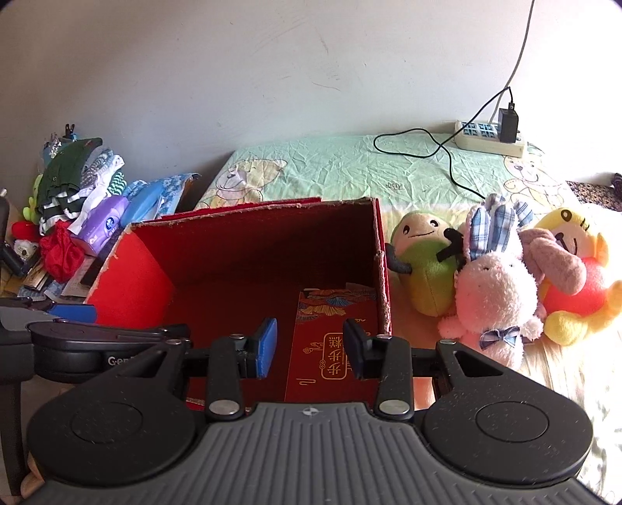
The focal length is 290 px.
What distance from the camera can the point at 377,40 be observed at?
1.434ft

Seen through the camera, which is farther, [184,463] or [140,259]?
[140,259]

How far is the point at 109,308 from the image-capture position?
0.825 ft

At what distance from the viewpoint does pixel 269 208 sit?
26.5 centimetres

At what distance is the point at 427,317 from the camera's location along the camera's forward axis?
27.3 centimetres

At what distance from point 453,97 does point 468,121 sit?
66mm

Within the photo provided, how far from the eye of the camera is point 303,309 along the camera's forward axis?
0.29m

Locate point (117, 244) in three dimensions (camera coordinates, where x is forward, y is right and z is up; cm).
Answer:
(27.3, -21.5, 0.9)

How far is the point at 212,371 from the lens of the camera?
6.8 cm

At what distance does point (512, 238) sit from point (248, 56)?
0.55 m

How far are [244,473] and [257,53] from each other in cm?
61.8

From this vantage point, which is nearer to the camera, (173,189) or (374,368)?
(374,368)

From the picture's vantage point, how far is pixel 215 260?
0.32 metres

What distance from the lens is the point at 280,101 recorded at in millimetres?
548

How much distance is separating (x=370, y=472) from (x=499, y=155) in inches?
23.79

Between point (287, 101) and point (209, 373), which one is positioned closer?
point (209, 373)

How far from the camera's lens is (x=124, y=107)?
1.747 feet

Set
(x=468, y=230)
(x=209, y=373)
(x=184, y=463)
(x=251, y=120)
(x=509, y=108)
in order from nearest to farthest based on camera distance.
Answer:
(x=184, y=463), (x=209, y=373), (x=468, y=230), (x=509, y=108), (x=251, y=120)

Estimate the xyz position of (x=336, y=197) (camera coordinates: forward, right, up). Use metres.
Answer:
(0.452, 0.041, 0.087)

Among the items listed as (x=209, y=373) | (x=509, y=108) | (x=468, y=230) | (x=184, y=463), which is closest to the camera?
(x=184, y=463)

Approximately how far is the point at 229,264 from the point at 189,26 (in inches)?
19.53

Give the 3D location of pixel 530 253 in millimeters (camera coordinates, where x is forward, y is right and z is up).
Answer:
(251, 243, -2)

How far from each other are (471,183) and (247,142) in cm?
48.1
